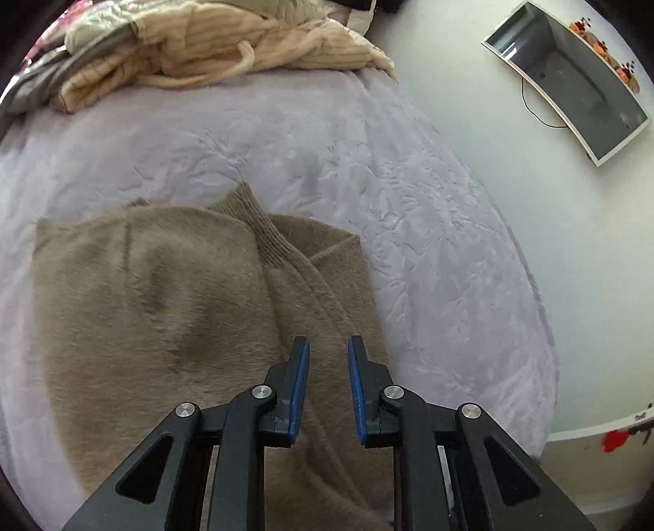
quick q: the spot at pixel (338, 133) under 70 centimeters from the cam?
yep
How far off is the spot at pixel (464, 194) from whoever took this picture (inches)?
about 14.0 inches
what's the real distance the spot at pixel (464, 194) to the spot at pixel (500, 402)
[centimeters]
about 32.0 centimeters
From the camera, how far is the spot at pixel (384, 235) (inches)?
about 10.1 inches
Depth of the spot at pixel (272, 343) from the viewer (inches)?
about 5.7 inches
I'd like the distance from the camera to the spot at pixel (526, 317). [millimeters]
about 341 millimeters
